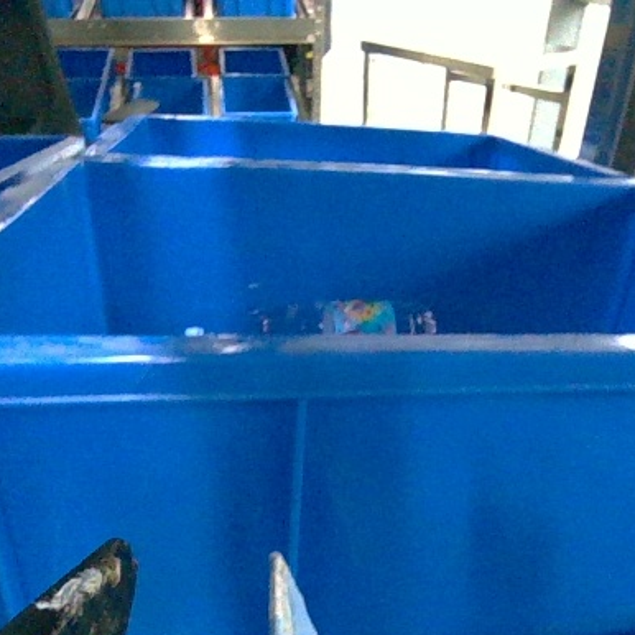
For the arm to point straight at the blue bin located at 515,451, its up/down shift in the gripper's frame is 6.5 centimetres down.
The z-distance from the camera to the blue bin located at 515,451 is 23.7 centimetres.
